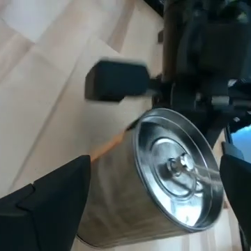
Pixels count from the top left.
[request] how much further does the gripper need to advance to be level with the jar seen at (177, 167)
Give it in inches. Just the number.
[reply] 0.9
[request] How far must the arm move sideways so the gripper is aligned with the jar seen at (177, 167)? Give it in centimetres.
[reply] right by 1.4
